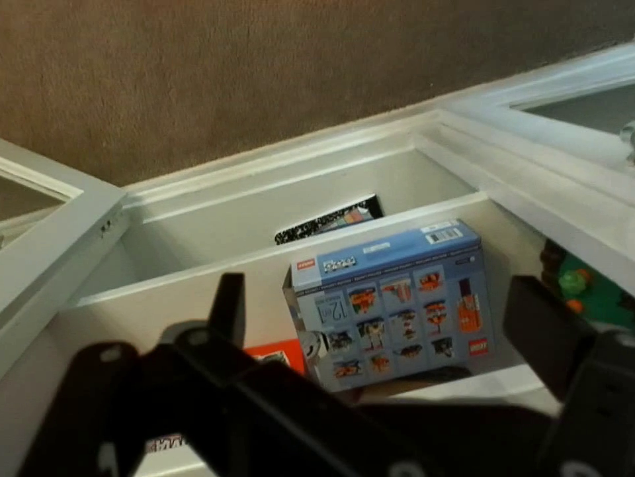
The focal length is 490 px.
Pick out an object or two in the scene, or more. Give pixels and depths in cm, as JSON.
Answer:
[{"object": "LEGO box", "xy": [404, 311], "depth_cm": 50.7}, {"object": "shelf", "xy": [139, 307], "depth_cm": 55.1}]

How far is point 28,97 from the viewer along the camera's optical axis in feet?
2.689

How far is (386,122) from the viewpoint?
843mm

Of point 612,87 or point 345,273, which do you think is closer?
point 345,273

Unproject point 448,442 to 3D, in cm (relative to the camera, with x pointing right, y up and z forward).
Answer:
(2.3, -3.6, 8.8)

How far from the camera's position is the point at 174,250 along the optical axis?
84.0 centimetres

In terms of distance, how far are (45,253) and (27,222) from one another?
30.3 centimetres

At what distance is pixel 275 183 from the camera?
2.682ft

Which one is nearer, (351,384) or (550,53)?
(351,384)

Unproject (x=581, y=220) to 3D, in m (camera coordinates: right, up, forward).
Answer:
(0.195, 0.013, 0.377)

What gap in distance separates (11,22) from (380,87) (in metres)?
0.632

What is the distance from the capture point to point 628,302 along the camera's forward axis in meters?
0.473

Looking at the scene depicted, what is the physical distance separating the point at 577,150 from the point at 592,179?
0.204 feet

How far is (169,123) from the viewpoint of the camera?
0.861 m

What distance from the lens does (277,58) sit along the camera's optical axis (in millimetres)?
839

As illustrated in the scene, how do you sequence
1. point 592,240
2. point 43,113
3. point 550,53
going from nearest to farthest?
point 592,240 < point 43,113 < point 550,53

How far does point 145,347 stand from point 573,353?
1.726ft

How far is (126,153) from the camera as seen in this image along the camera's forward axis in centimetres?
87.3
